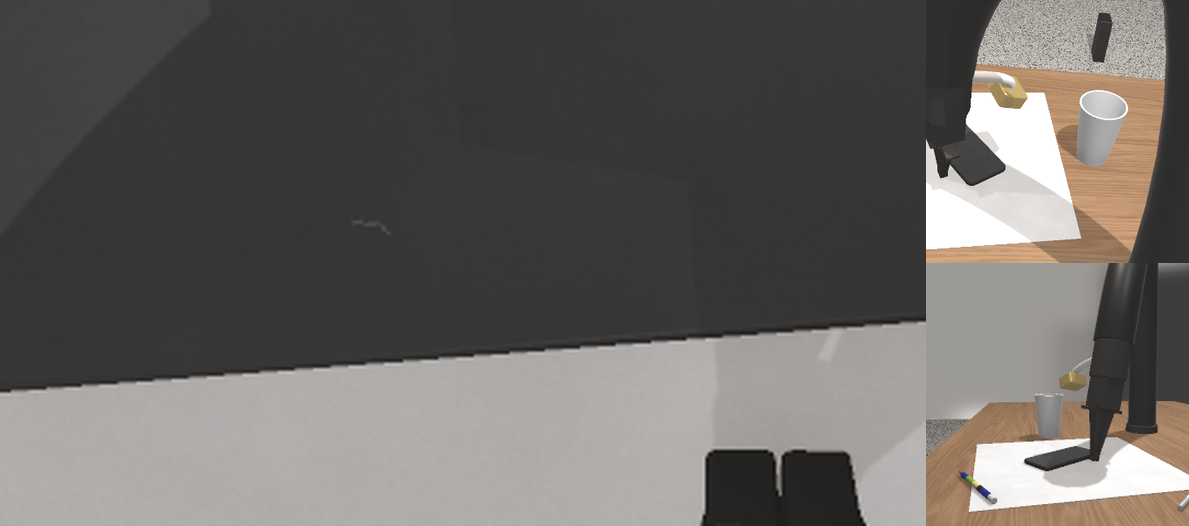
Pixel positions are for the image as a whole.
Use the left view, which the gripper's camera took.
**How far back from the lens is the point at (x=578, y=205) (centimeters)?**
The point at (x=578, y=205) is at a depth of 14.3 centimeters.

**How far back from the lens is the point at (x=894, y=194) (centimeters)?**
The point at (x=894, y=194) is at a depth of 13.1 centimeters.

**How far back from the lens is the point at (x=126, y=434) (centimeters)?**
The point at (x=126, y=434) is at a depth of 18.5 centimeters.

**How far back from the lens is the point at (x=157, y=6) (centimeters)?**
The point at (x=157, y=6) is at a depth of 14.9 centimeters.

